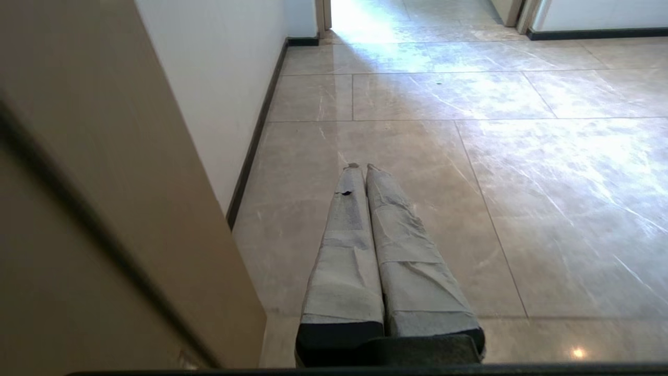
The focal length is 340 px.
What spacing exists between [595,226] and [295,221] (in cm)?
85.6

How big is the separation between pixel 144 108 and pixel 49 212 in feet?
0.46

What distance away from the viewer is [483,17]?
7.115ft

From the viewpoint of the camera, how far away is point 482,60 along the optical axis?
1.73 meters

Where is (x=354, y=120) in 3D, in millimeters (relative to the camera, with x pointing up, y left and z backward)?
(293, -81, -1377)

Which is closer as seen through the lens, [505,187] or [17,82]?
[17,82]

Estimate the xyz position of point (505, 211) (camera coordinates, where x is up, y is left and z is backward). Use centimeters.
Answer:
(-5.3, -50.8, -101.2)

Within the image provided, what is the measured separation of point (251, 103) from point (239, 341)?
89.1 cm

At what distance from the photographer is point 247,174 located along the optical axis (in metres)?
1.16

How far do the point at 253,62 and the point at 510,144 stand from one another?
3.256 ft

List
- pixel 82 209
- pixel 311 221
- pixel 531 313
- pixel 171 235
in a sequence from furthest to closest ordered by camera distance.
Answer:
1. pixel 311 221
2. pixel 531 313
3. pixel 171 235
4. pixel 82 209

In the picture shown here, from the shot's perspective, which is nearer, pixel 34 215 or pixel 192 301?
pixel 34 215

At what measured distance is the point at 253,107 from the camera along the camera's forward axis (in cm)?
127.4

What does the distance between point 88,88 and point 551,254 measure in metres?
1.03

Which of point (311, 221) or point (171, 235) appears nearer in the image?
point (171, 235)

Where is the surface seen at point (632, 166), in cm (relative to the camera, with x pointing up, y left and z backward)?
(9.2, -99.3, -112.9)

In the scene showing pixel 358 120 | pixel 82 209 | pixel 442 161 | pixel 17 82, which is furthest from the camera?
pixel 358 120

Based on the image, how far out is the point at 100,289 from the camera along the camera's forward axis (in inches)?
10.76

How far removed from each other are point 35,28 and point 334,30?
208.8 centimetres

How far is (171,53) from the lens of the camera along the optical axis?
26.91 inches

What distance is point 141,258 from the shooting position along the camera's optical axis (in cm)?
31.2

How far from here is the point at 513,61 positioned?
1.71 metres

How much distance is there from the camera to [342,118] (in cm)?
140.0
